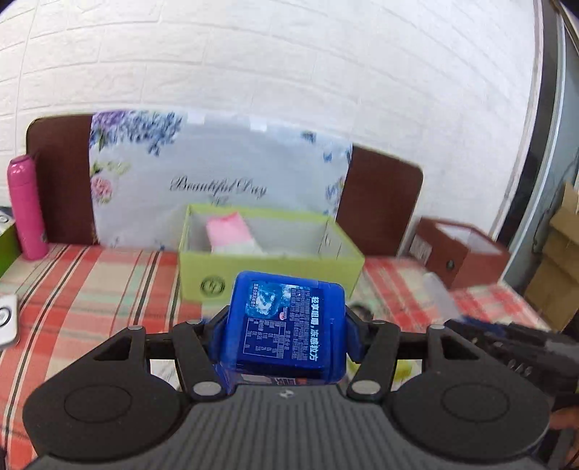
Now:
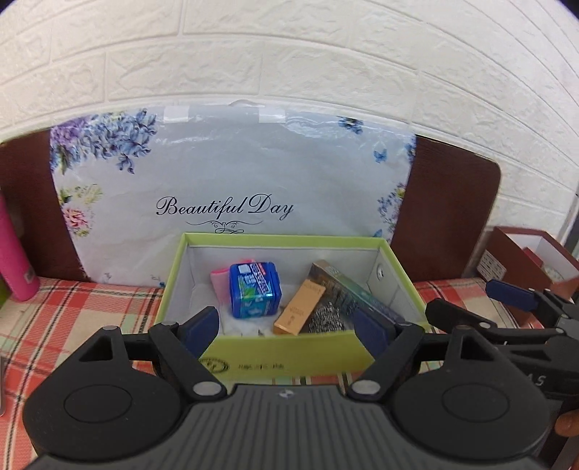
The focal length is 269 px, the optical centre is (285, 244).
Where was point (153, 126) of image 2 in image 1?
[178, 125]
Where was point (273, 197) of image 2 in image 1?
[253, 181]
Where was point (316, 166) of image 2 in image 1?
[284, 162]
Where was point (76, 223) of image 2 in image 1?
[101, 192]
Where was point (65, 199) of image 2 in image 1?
[96, 171]
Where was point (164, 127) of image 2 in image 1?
[186, 127]
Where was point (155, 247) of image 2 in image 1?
[163, 214]
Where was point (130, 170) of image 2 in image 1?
[156, 154]
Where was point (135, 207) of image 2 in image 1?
[154, 181]
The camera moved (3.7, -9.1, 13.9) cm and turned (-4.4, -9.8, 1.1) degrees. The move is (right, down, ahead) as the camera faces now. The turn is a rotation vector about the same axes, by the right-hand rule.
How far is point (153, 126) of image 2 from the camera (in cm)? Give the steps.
In image 1: (178, 125)
Lens distortion: too large to triangulate
Estimated depth ≈ 25.6 cm
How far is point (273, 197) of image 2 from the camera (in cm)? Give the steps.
In image 1: (253, 181)
Lens distortion: small
Corrected for the turn = (253, 181) rotated by (4.4, 9.8, -1.1) degrees = (298, 159)
Shift in y = 159 - 197 = -38 px
Pixels from centre = 159 - 244 = -85 px
Depth = (focal length * move down - pixels from centre * move ahead) / shift = (269 * (-9.1) - (-85) * 13.9) / (-38) = (-2447.9 - (-1181.5)) / (-38) = -1266.4 / (-38) = 33.3 cm
